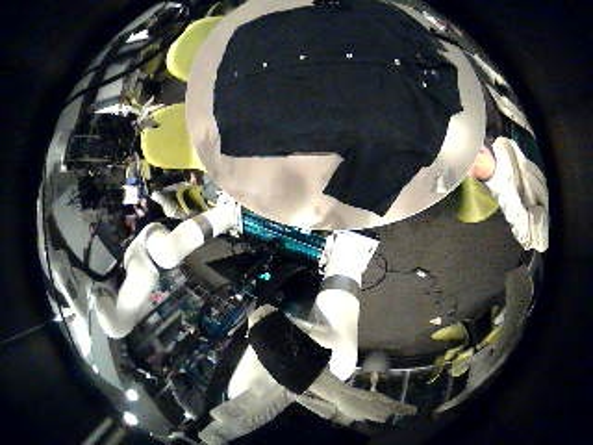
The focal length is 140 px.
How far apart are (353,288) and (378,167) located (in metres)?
0.237

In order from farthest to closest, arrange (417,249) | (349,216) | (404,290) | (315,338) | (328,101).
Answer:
1. (404,290)
2. (417,249)
3. (349,216)
4. (328,101)
5. (315,338)

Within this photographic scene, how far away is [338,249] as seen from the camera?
14.28 inches

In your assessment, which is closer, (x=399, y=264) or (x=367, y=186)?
(x=367, y=186)

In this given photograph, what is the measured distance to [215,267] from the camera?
1.334ft

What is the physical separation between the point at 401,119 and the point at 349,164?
131mm

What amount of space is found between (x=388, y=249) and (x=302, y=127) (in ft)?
3.824

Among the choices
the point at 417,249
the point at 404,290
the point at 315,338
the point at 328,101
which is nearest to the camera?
the point at 315,338

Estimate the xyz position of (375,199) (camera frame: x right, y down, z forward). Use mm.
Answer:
(156, -37, 236)

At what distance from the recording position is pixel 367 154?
0.700 ft

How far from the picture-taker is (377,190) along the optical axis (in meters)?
0.228

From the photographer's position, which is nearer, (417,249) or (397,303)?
(417,249)

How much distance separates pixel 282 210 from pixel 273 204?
2.9cm

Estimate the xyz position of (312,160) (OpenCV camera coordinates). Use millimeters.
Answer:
(42, -121, 274)

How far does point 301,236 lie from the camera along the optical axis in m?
0.450

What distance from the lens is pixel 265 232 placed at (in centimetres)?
50.4

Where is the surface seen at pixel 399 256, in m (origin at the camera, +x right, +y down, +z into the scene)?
(0.907, 0.320, 0.972)

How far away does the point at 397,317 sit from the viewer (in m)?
1.195

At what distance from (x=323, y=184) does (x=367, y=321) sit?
2.043 meters

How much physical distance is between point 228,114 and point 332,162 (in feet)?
0.978

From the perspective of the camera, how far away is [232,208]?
50.1 centimetres

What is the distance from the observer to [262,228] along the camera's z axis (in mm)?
505

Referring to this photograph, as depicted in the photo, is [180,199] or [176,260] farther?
[180,199]
